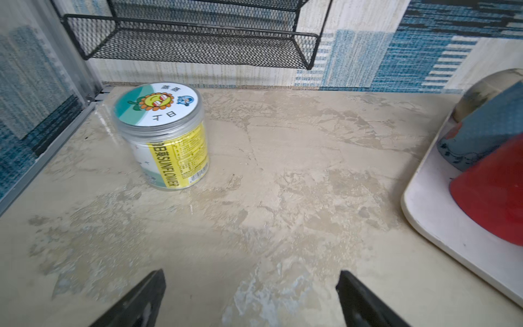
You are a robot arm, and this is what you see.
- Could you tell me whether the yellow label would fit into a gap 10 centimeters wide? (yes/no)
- yes
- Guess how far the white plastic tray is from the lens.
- 20 centimeters
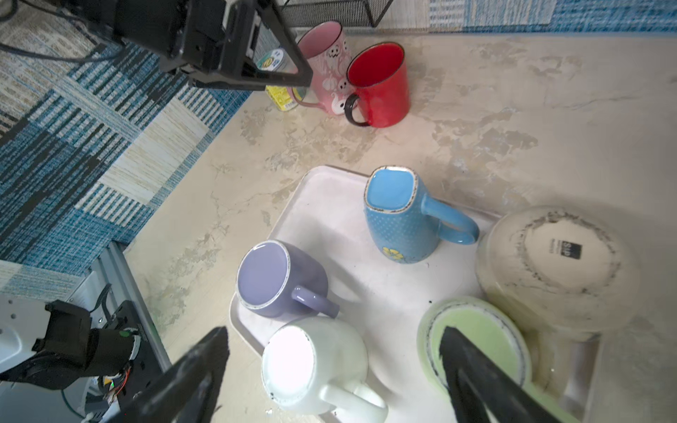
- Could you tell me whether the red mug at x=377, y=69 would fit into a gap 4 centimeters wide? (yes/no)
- no
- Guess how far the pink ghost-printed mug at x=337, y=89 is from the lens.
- 41 centimeters
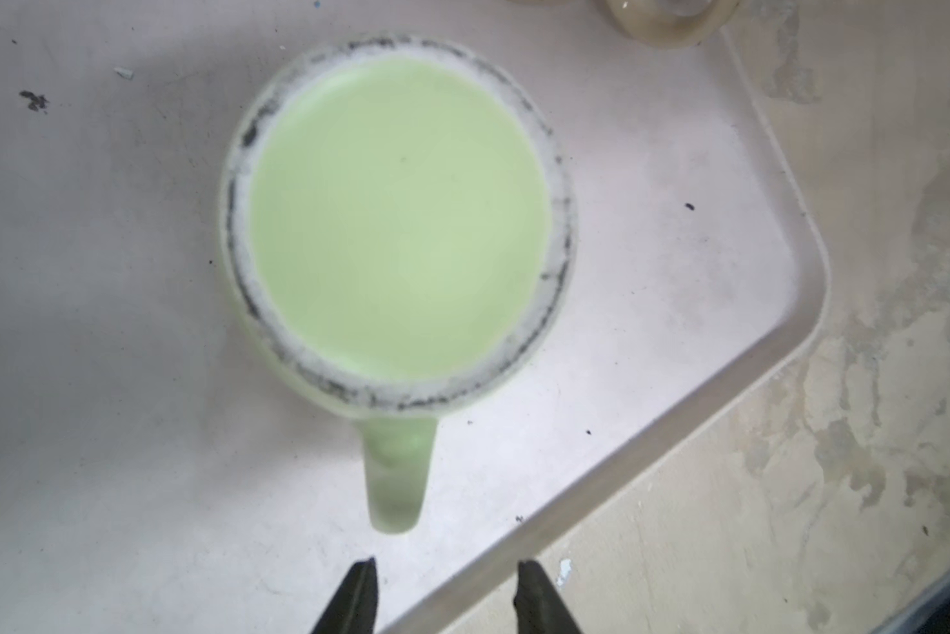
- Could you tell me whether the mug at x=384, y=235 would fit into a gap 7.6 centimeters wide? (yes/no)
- yes
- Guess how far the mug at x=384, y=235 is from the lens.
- 7 centimeters
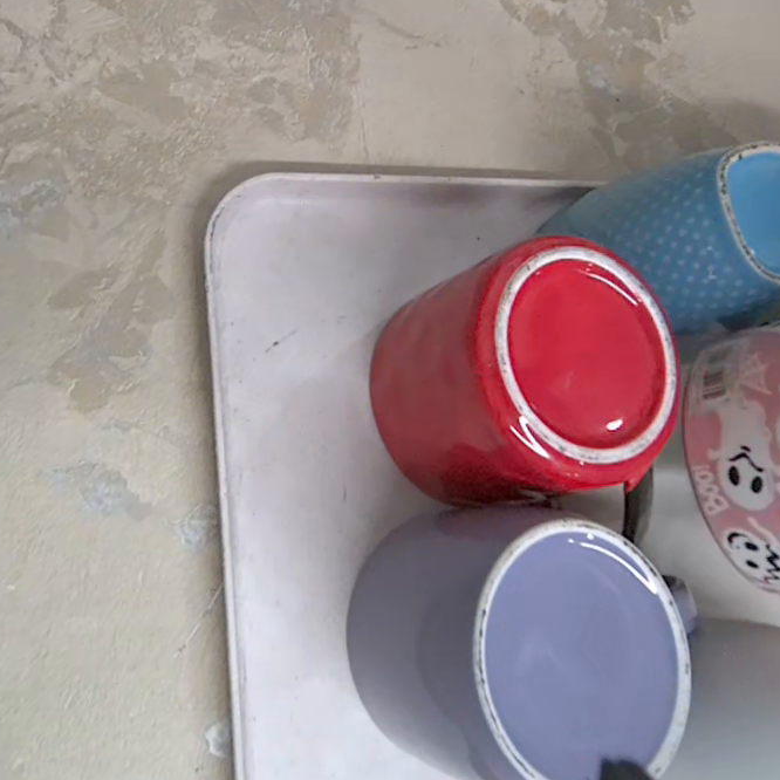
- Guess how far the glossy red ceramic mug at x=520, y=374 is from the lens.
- 25 centimeters
